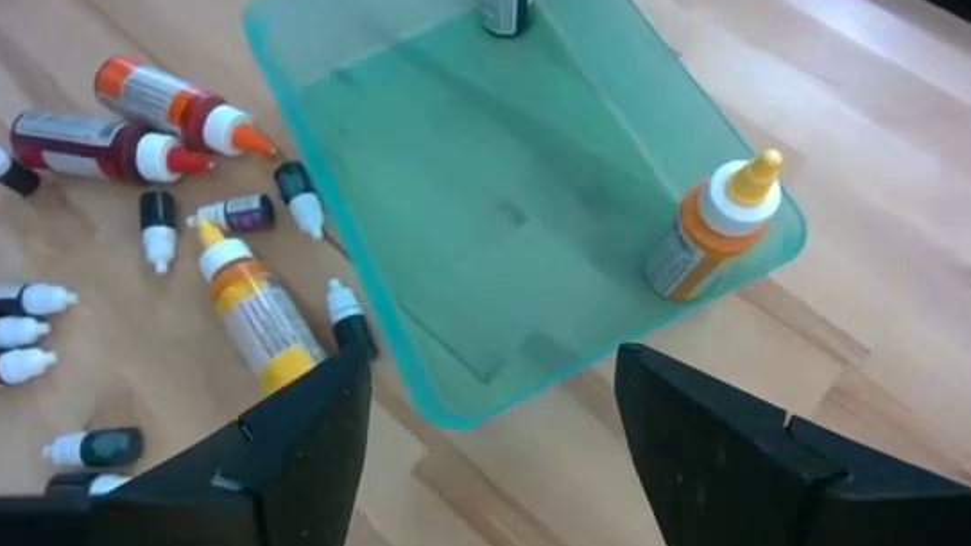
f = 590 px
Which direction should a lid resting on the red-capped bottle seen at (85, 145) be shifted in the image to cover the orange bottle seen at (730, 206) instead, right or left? right
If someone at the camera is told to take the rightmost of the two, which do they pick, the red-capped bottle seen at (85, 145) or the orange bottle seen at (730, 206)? the orange bottle
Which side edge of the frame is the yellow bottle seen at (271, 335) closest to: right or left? left
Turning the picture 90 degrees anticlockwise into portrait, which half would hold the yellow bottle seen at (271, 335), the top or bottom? bottom
